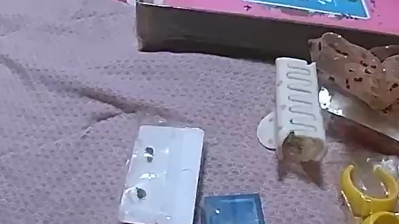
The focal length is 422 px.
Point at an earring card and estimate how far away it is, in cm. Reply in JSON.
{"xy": [161, 186], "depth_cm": 22.2}
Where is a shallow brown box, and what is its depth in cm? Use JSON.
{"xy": [176, 33], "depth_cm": 28.5}
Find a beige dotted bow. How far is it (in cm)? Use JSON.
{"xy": [378, 74], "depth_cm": 26.0}
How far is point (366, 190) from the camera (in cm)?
24.8
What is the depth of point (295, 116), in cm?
23.7
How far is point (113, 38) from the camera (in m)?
0.300
